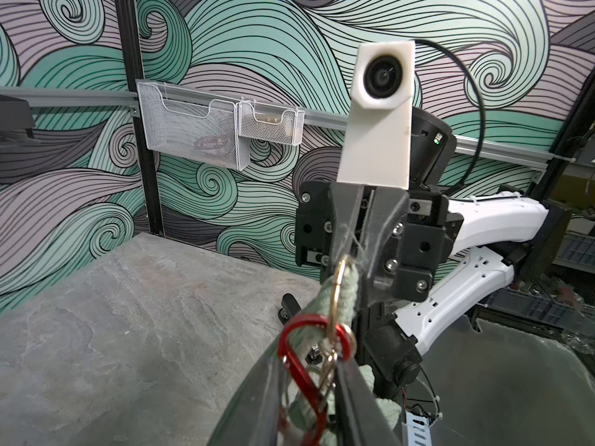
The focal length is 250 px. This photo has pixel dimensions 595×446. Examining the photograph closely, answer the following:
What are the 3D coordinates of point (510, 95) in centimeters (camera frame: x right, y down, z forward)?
(42.9, -24.0, 49.1)

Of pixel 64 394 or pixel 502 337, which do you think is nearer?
pixel 64 394

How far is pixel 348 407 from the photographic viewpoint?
0.218ft

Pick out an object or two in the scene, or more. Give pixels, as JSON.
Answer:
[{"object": "gold ring", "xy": [334, 305]}, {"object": "red carabiner", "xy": [301, 358]}]

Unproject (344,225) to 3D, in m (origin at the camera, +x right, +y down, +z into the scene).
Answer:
(0.023, 0.001, 0.120)

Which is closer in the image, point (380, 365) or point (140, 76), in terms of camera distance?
point (380, 365)

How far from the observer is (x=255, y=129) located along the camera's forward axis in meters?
0.586

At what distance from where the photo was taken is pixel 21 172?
1.743 ft

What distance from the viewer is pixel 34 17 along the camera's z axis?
499mm

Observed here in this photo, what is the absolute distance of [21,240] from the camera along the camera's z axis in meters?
0.553

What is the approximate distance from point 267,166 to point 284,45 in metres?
0.269

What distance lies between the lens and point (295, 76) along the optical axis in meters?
0.596

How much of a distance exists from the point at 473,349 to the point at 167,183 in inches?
38.12

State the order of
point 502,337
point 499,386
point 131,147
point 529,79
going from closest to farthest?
point 529,79
point 499,386
point 502,337
point 131,147

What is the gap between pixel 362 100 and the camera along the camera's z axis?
0.148m

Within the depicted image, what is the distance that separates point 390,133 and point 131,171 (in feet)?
2.733

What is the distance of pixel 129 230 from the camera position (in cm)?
80.5

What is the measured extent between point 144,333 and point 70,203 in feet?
1.202
